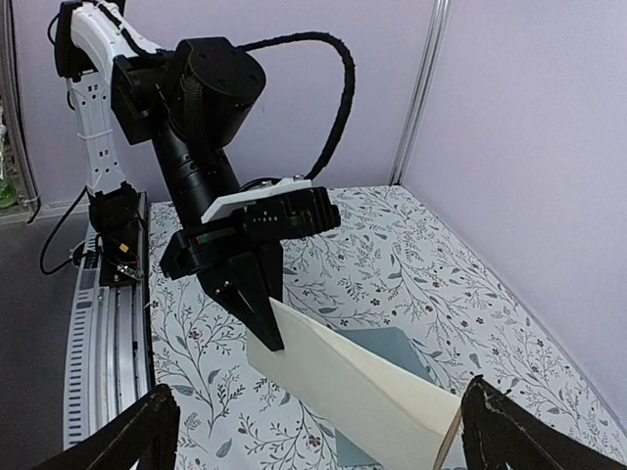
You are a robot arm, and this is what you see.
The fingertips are 32.5 cm off the table.
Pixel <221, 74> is 38.0 cm above the table.
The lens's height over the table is 42.1 cm.
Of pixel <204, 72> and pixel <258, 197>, pixel <204, 72> is higher.
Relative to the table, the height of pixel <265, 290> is 24.9 cm.
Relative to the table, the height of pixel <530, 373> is 0.0 cm.
